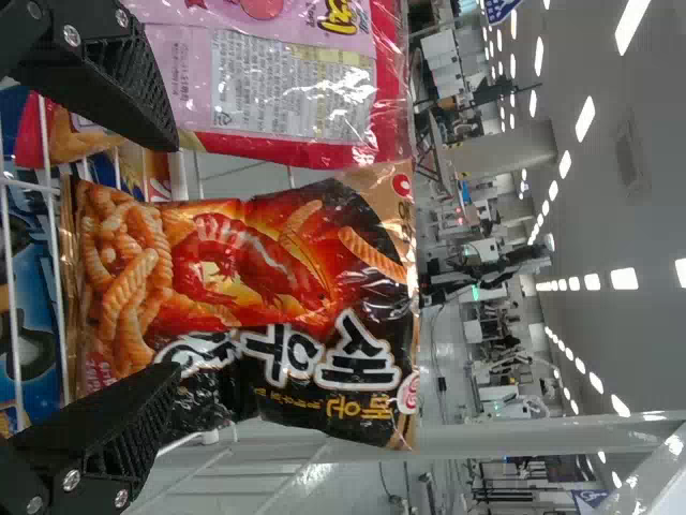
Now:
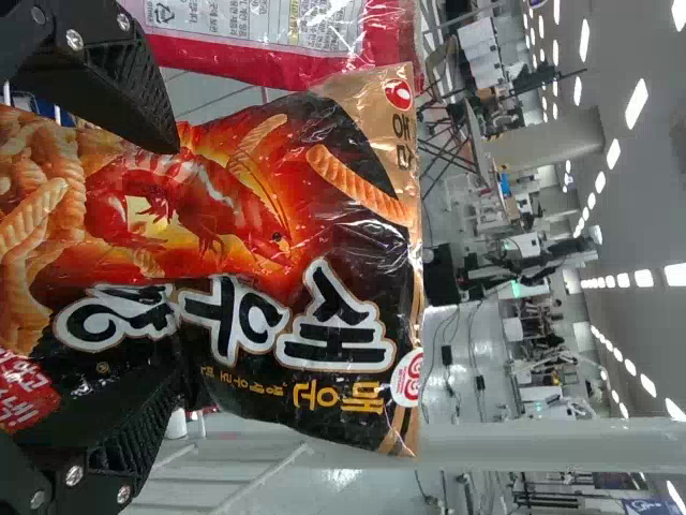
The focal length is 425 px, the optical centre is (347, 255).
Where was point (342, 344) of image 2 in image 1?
[363, 371]
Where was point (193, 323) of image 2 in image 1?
[252, 356]
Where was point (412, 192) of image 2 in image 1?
[411, 259]
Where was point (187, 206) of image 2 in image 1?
[247, 270]
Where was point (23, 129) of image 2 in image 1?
[118, 208]
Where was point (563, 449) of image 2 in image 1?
[516, 440]
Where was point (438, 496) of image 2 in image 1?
[402, 495]
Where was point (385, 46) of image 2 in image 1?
[386, 137]
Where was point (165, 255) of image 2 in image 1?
[238, 310]
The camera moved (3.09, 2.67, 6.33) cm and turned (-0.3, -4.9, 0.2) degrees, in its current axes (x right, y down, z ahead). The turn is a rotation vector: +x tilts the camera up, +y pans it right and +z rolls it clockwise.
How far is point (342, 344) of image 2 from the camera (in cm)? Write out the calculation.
Same point in image 1: (363, 371)
Lens distortion: small
Without the rotation = (363, 371) rotated by (0.3, 4.9, -0.2) degrees = (400, 369)
Parallax in x = 400 - 342 = 58 px
Pixels from centre = 400 - 347 = 53 px
Depth = (focal length * move right - pixels from centre * move ahead) / parallax = (425 * 3.09 - 53 * 6.33) / 58 = (1313.25 - 335.49) / 58 = 977.76 / 58 = 16.9 cm
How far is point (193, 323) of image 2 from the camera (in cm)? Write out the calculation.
Same point in image 1: (252, 356)
Lens distortion: small
Without the rotation = (252, 356) rotated by (0.3, 4.9, -0.2) degrees = (290, 352)
Parallax in x = 290 - 193 = 97 px
Pixels from centre = 290 - 347 = -57 px
Depth = (focal length * move right - pixels from centre * move ahead) / parallax = (425 * 3.09 - (-57) * 6.33) / 97 = (1313.25 - (-360.81)) / 97 = 1674.06 / 97 = 17.3 cm
